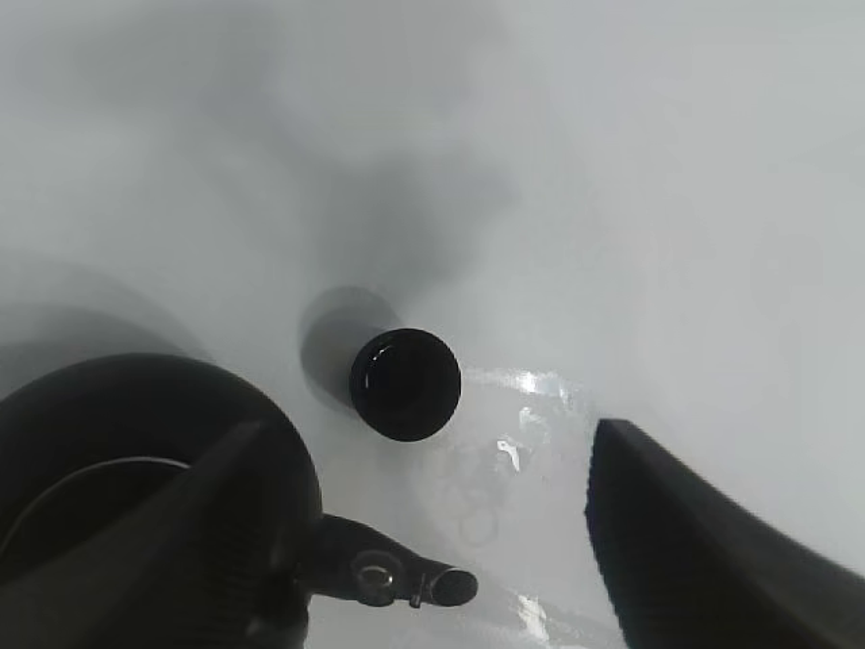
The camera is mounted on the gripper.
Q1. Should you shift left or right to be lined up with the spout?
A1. Left.

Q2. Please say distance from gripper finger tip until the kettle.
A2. 5.0 centimeters.

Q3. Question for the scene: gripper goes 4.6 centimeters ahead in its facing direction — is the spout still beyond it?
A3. Yep.

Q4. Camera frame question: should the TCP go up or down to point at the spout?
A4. Down.

